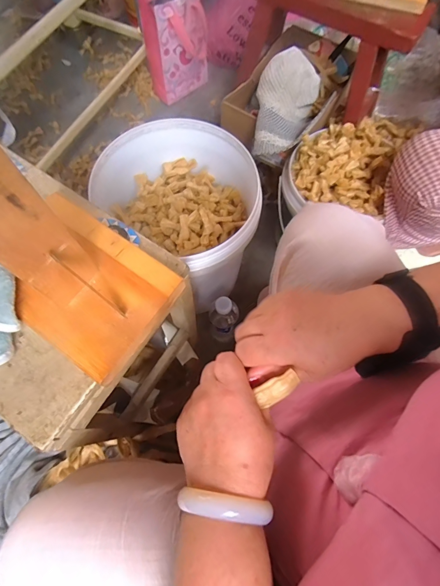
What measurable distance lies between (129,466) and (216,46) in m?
1.298

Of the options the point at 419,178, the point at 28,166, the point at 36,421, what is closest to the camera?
the point at 36,421

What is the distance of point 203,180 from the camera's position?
689mm

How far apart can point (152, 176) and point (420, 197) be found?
52.5 cm

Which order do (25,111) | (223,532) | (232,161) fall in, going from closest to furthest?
(223,532), (232,161), (25,111)

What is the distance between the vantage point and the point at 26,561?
0.929 ft

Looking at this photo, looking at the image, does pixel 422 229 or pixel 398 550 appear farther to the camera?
pixel 422 229

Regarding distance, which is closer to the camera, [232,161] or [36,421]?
[36,421]

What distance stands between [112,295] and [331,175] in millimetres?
520

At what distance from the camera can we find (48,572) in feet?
0.916

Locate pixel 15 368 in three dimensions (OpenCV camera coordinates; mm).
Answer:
(-224, 83, 358)

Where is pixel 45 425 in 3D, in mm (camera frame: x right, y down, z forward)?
(-179, 136, 336)

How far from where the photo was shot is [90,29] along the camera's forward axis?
123.9cm

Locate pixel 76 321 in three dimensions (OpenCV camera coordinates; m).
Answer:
(-0.152, 0.031, 0.347)

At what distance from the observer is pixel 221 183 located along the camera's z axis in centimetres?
71.3

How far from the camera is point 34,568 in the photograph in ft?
0.918

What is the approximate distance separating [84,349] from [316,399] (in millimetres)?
250

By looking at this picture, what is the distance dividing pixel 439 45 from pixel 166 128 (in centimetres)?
89.6

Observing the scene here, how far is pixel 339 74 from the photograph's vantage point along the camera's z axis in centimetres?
86.8

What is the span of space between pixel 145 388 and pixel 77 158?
78.6 cm

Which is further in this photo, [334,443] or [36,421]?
[36,421]

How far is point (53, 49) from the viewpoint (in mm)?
1220

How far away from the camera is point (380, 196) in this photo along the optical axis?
2.103 ft
